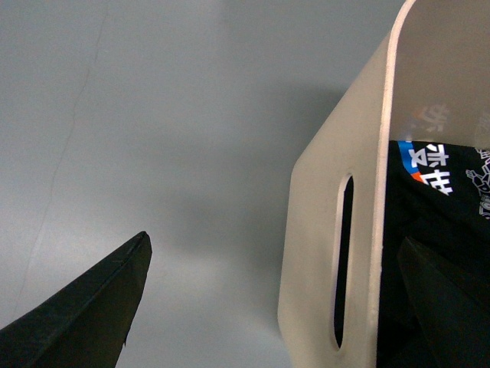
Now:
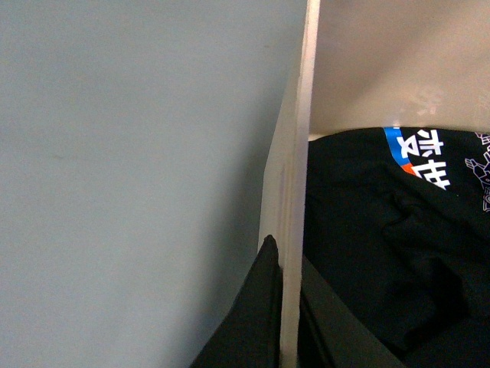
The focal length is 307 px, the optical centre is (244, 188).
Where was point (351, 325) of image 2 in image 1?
on the gripper
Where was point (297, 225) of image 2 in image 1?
moved
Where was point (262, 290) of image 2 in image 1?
on the gripper
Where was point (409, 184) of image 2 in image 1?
moved
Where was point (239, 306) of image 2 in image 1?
on the gripper
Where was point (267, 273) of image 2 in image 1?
on the gripper
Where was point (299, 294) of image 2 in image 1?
on the gripper
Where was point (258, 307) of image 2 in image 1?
on the gripper
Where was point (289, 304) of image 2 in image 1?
on the gripper
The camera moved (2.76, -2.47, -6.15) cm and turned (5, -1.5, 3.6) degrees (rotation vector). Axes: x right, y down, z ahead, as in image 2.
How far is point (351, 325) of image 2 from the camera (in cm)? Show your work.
In image 1: it moves with the camera, so can't triangulate
Depth by eye: about 6.5 cm
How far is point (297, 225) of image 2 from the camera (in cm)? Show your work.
In image 1: it moved, so can't triangulate
Depth by eye: about 7.4 cm
